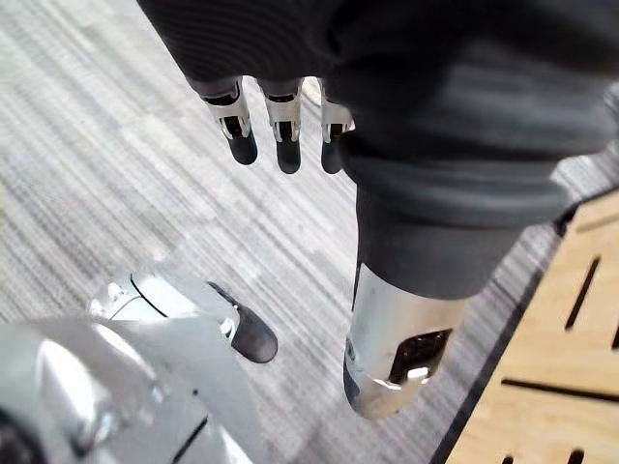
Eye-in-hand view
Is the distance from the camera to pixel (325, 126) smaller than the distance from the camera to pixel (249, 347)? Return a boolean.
True

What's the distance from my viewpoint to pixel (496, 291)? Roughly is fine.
Somewhere near 65 cm.

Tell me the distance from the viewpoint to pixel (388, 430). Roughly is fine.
I'd say 50 cm.

